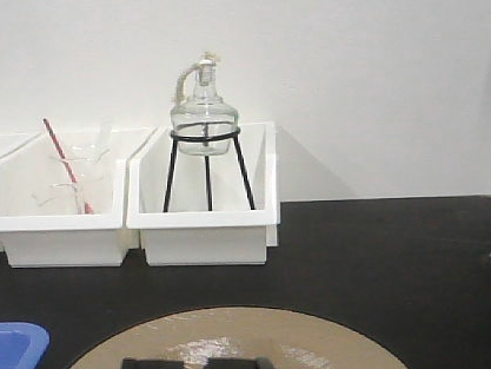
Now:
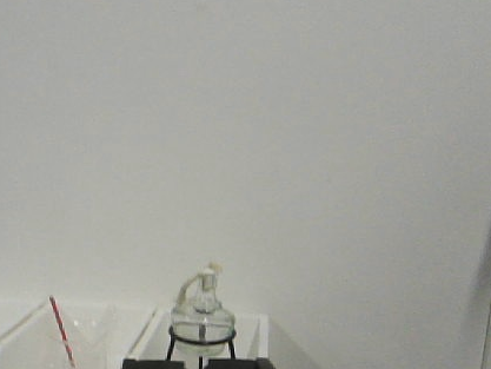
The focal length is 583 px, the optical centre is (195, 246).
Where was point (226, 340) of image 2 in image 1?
[231, 135]
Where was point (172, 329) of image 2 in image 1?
[173, 132]
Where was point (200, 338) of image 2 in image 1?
[204, 135]
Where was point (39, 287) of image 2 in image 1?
[32, 117]
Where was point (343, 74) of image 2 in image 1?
out of view
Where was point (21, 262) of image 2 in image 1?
[9, 91]
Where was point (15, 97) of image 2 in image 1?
out of view
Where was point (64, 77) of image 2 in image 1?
out of view
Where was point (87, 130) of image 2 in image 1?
out of view
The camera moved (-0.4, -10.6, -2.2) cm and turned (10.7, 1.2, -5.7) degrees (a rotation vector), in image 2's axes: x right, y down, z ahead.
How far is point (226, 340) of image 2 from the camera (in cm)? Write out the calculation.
In image 1: (231, 135)
Lens distortion: small
Without the rotation = (231, 135) rotated by (-10.7, -1.2, 5.7) degrees = (224, 249)
Disparity in y = 249 − 340 = -91 px
Pixels from centre = 249 − 246 = 3 px
Depth = (focal length × move down − pixels from centre × move ahead) / disparity = (583 × (-10.6) − 3 × (-2.2)) / (-91) = (-6179.8 − (-6.6)) / (-91) = -6173.2 / (-91) = 67.8 cm
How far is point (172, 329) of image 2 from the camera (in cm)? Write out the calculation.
In image 1: (173, 132)
Lens distortion: small
Without the rotation = (173, 132) rotated by (-10.7, -1.2, 5.7) degrees = (167, 240)
Disparity in y = 240 − 329 = -89 px
Pixels from centre = 240 − 246 = -6 px
Depth = (focal length × move down − pixels from centre × move ahead) / disparity = (583 × (-10.6) − (-6) × (-2.2)) / (-89) = (-6179.8 − 13.2) / (-89) = -6193 / (-89) = 69.6 cm
